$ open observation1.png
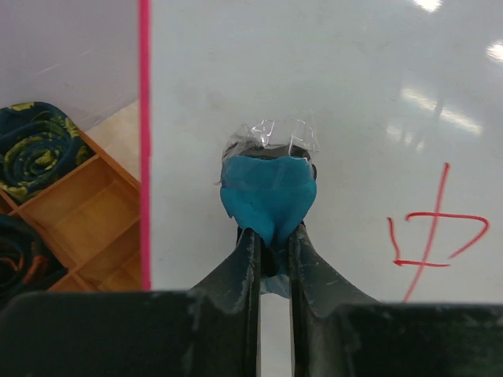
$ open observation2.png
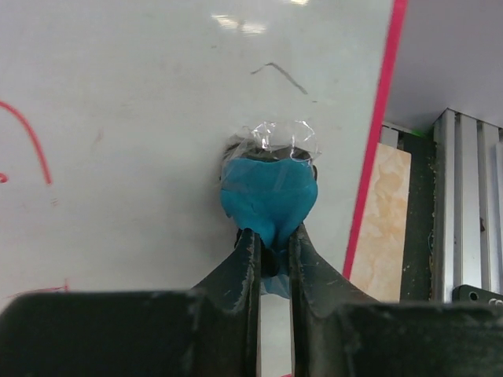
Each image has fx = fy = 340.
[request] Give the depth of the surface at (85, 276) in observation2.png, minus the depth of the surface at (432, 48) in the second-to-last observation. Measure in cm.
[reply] 2.8 cm
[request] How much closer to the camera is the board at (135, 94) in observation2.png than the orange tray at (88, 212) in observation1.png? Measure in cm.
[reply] 22.4 cm
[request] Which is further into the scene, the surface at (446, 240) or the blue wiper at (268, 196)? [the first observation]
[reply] the surface at (446, 240)
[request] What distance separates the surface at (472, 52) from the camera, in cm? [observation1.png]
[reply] ~13.7 cm
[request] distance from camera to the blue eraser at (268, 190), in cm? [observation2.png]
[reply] ~12.0 cm
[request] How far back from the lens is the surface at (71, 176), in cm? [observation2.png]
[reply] ~14.4 cm
